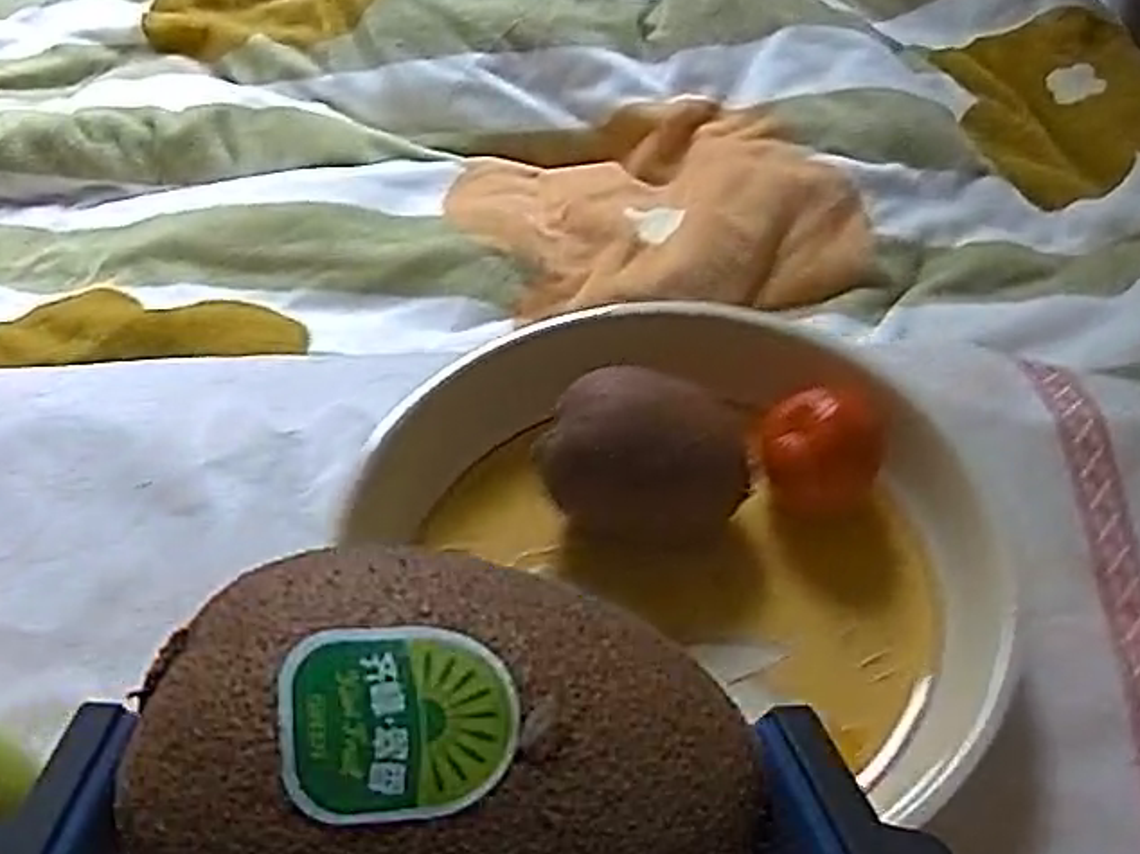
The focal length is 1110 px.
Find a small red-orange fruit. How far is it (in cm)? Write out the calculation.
Position in the image: (822, 448)
Edges: (819, 385), (819, 522)
Span in pixels = 522 - 385 = 137 px
True span ~ 4.1 cm
Depth = focal length * true span / span in pixels = 1110 * 4.1 / 137 = 33.2 cm
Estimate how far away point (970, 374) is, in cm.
36.7
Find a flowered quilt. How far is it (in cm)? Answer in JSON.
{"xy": [261, 115], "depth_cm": 82.2}
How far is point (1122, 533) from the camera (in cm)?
31.0
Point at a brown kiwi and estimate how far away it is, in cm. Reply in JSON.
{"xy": [441, 817], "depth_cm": 8.6}
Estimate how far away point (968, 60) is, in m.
0.795
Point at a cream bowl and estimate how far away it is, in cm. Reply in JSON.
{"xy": [971, 655], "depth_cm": 27.4}
